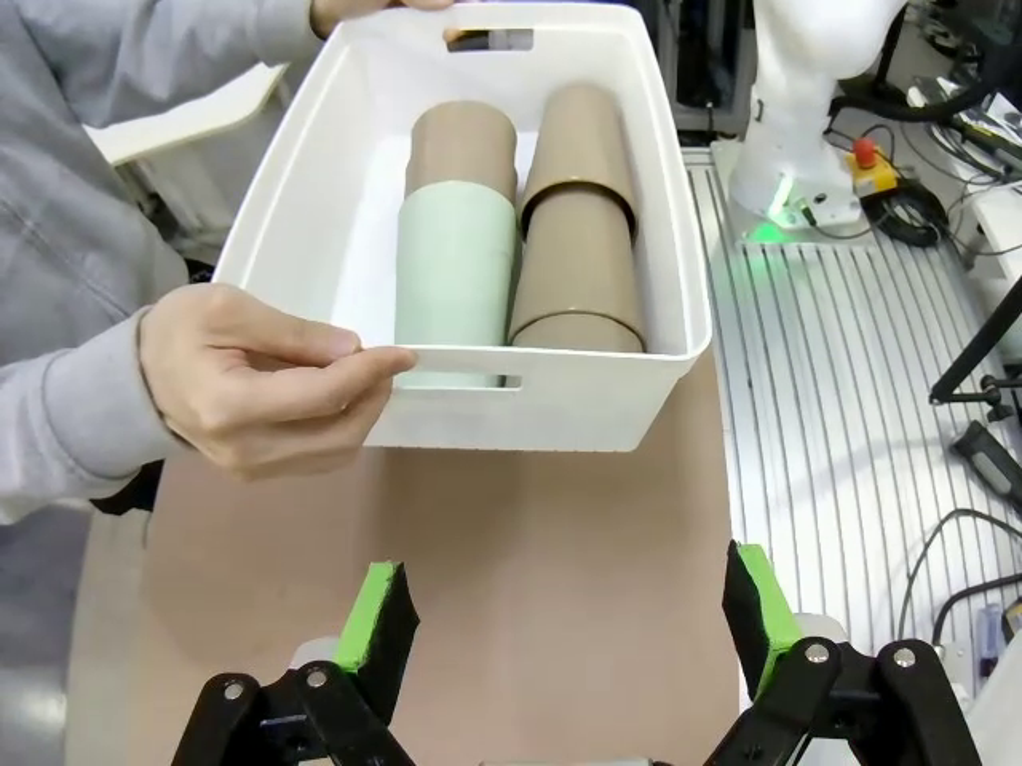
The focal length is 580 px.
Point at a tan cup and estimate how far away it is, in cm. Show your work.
Location: (577, 264)
Edge pixels: (522, 264), (633, 267)
Apparent size = √((633 - 522)² + (267 - 264)²) = 111 px
Actual size ≈ 6.5 cm
Distance from the camera = focal length · actual size / apparent size = 580 · 6.5 / 111 = 34.0 cm
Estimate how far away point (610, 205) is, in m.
0.356
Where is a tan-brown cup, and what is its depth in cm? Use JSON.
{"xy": [463, 139], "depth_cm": 38.5}
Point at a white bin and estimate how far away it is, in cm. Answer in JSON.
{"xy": [310, 248], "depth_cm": 36.9}
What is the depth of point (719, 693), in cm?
41.5
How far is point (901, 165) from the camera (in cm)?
82.2
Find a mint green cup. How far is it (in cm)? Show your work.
Location: (455, 224)
Edge pixels: (398, 261), (511, 265)
Apparent size = √((511 - 398)² + (265 - 261)²) = 113 px
Actual size ≈ 7.1 cm
Distance from the camera = focal length · actual size / apparent size = 580 · 7.1 / 113 = 36.4 cm
